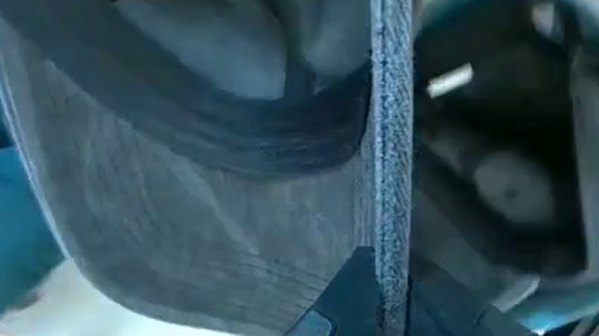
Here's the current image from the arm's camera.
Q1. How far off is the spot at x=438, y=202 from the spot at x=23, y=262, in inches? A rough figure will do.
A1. 26 inches

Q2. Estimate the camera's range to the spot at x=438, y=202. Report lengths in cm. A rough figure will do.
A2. 31 centimetres

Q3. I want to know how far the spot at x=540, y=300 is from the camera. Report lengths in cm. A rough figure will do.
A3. 32 centimetres

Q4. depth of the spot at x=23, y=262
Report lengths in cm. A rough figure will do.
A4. 73 centimetres

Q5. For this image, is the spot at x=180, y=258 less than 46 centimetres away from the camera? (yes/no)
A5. Yes

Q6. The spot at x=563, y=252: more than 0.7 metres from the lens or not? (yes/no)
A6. No

